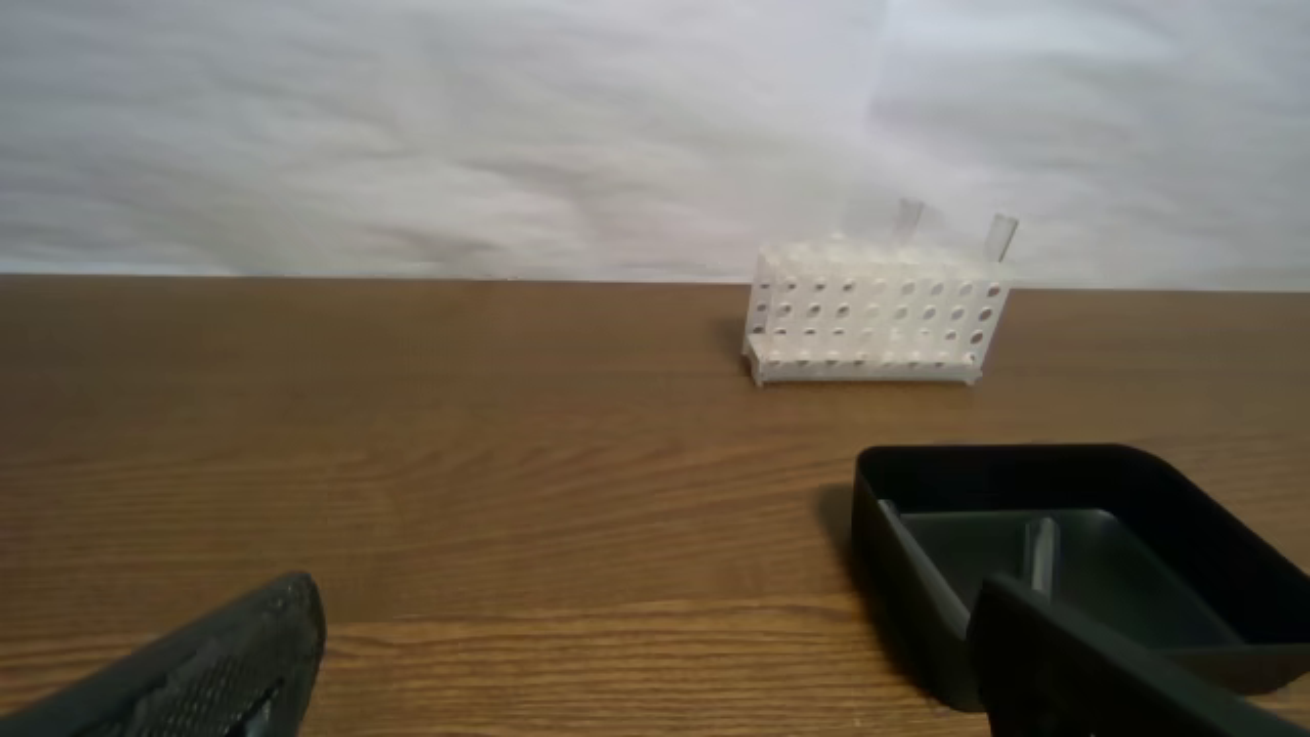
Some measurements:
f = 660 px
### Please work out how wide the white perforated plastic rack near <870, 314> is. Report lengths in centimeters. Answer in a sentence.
The white perforated plastic rack near <870, 314> is approximately 9.8cm in width.

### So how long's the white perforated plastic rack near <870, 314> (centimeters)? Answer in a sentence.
At its longest, the white perforated plastic rack near <870, 314> measures roughly 18.6cm.

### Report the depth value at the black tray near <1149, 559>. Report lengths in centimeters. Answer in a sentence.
From the lens, the black tray near <1149, 559> is about 35.7cm away.

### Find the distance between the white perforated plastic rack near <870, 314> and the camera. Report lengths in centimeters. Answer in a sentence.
The range from the camera to the white perforated plastic rack near <870, 314> is 47.8cm.

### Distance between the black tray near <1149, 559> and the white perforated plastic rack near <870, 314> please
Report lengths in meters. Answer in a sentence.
The distance separating the black tray near <1149, 559> and the white perforated plastic rack near <870, 314> is roughly 0.218m.

